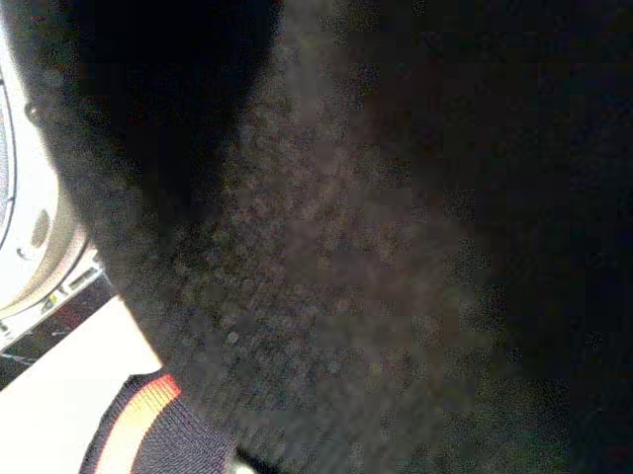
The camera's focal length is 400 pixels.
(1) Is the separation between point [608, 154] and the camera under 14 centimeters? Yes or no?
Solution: Yes
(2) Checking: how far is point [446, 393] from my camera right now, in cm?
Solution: 6.8 centimeters
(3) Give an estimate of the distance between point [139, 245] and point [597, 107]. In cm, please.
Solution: 8.6 centimeters
